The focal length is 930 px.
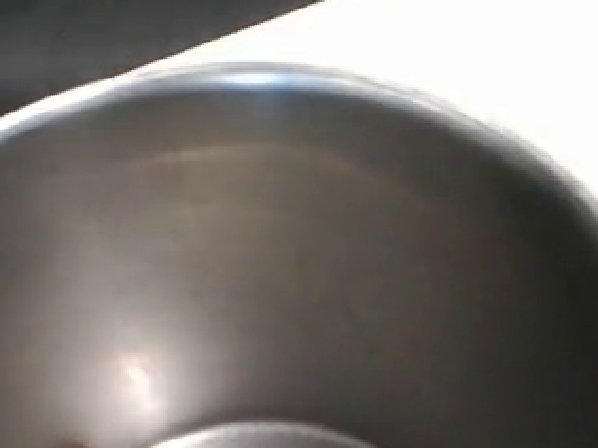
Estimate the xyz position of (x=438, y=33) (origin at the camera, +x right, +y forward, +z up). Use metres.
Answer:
(0.065, 0.456, 0.091)

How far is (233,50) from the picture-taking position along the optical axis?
461mm

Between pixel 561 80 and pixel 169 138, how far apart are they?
34.7 cm

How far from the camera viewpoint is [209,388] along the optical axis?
112 mm

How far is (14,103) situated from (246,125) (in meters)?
0.832

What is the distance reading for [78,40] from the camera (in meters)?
0.901

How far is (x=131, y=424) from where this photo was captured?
11.1 cm

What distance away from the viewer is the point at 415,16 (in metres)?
0.470

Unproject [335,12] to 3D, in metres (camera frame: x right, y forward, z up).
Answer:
(0.018, 0.481, 0.108)

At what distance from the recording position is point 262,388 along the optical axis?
0.112 metres

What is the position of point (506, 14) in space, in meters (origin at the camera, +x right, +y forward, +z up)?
(0.098, 0.462, 0.100)

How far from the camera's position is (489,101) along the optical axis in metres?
0.409

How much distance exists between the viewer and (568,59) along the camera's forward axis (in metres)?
0.427

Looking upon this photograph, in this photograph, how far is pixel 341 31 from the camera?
46.6cm
